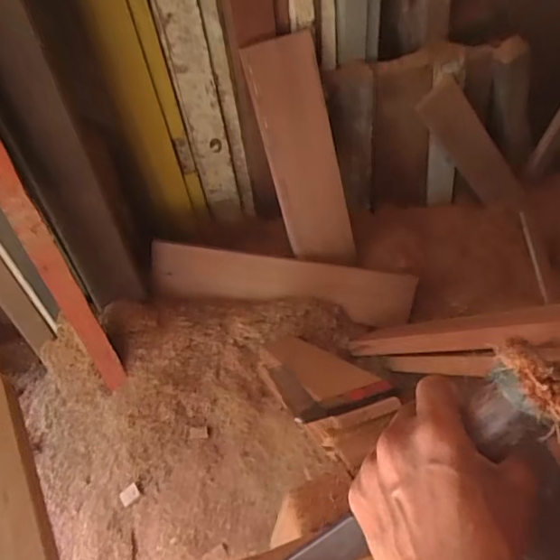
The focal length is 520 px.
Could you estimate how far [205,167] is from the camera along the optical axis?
47.74 inches

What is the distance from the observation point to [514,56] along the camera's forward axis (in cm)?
115.0

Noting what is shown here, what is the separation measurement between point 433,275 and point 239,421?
619 millimetres

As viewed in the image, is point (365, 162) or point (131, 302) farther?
point (365, 162)

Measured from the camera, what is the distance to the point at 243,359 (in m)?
1.187

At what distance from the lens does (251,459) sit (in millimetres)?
1121

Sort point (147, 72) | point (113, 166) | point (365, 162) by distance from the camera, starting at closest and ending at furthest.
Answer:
point (147, 72)
point (113, 166)
point (365, 162)

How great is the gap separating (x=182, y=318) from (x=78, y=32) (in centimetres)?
59.4

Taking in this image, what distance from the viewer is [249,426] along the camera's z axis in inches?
45.46

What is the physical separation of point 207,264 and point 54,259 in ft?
1.209

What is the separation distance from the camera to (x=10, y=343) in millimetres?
1345

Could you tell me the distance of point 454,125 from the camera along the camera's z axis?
126.4cm

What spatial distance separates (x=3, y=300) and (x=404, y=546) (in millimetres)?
1036

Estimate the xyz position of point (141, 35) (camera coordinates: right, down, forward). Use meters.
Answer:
(-0.259, -0.457, 0.975)

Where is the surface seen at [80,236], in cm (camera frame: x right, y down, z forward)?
(-37.3, -8.2, 97.7)

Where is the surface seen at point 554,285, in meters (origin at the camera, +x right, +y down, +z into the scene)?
(0.705, 0.015, 1.340)

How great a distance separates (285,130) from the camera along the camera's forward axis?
1133mm

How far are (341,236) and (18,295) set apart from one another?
0.765 m

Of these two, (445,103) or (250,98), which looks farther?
(445,103)

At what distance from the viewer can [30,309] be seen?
1.109m

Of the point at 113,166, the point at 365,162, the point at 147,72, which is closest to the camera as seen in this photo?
the point at 147,72

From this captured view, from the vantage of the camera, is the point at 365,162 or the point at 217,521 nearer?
the point at 217,521

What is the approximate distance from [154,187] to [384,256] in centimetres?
61.5
